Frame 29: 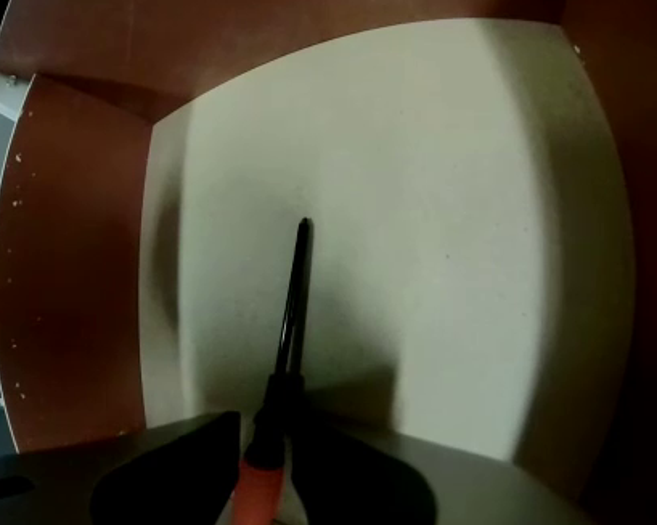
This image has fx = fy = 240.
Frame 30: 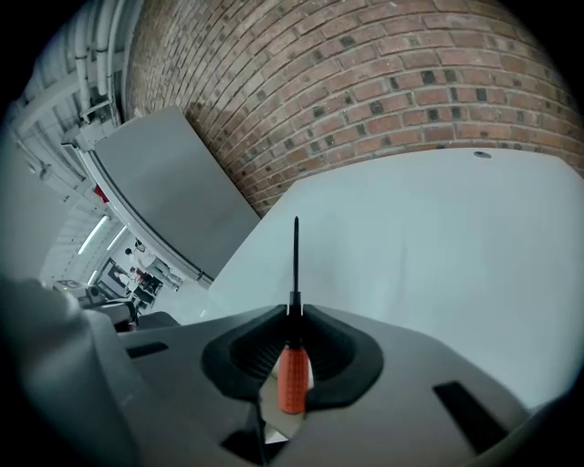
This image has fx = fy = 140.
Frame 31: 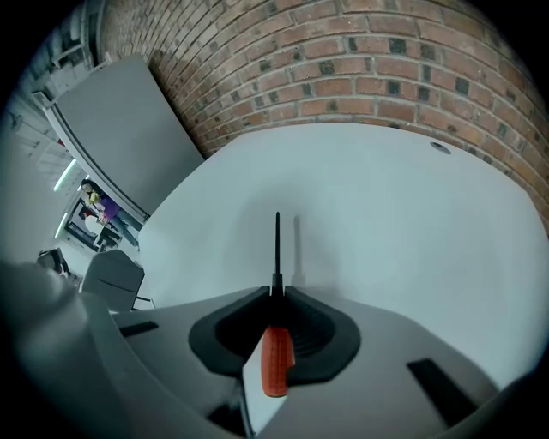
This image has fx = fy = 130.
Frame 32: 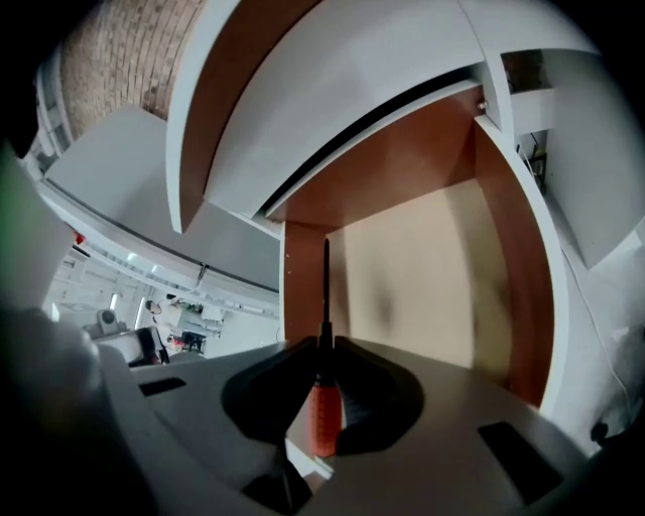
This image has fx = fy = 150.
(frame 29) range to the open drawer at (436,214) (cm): 9
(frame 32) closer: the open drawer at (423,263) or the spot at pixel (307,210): open drawer at (423,263)
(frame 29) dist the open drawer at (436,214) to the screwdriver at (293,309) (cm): 6
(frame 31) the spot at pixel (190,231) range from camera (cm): 22
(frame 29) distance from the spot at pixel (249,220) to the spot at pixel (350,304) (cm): 6
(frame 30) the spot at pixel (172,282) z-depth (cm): 230
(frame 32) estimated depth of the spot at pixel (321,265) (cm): 30
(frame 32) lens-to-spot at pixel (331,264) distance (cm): 31
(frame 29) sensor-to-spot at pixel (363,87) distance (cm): 10
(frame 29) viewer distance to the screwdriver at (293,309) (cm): 9
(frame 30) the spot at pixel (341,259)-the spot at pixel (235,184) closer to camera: spot at pixel (341,259)
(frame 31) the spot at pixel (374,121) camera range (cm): 27
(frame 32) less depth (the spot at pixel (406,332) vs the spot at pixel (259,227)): spot at pixel (406,332)
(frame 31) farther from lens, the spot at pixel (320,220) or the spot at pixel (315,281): spot at pixel (320,220)
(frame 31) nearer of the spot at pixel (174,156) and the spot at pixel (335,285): spot at pixel (335,285)
